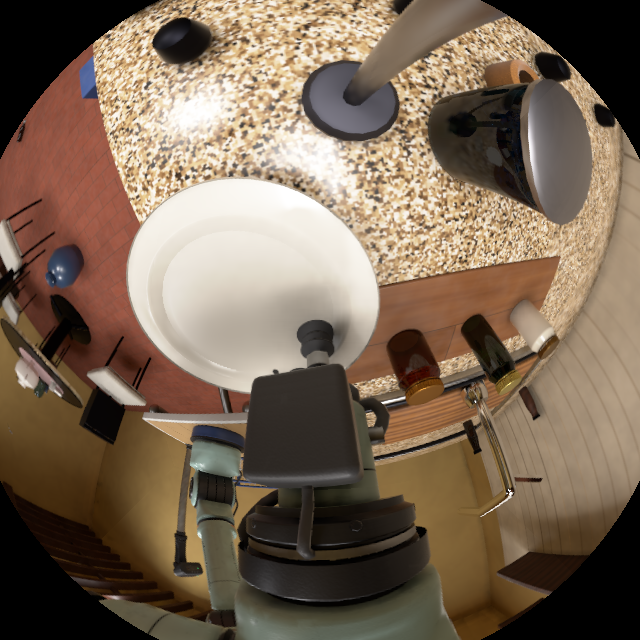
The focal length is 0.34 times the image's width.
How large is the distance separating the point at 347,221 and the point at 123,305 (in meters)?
2.037

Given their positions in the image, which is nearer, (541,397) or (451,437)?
(541,397)

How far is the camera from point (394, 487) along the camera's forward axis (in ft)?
5.144

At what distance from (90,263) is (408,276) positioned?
2155 mm

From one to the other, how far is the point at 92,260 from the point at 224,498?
1.927m

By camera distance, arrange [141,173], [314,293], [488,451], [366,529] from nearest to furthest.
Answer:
[366,529], [314,293], [141,173], [488,451]

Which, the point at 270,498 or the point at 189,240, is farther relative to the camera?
the point at 189,240

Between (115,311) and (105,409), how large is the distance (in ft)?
3.275

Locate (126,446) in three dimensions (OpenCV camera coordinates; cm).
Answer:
(-347.2, 227.0, 226.6)

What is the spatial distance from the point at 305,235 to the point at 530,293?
0.476 meters

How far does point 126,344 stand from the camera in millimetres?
1619

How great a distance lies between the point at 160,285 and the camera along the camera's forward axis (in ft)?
0.333

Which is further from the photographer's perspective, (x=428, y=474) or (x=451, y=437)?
(x=428, y=474)

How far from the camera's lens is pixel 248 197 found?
7.5 cm

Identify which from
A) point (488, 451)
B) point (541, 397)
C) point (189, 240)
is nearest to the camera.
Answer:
point (189, 240)

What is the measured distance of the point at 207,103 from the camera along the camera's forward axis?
11.0cm

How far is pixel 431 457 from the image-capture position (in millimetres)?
1681

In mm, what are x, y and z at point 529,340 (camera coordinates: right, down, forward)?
(389, 38, 265)

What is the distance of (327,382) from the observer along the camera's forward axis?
6.1 cm

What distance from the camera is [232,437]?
507mm

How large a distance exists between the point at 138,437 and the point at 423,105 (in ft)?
15.023

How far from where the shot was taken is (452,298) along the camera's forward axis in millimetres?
285

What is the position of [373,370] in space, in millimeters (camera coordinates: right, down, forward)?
(101, 95, 391)
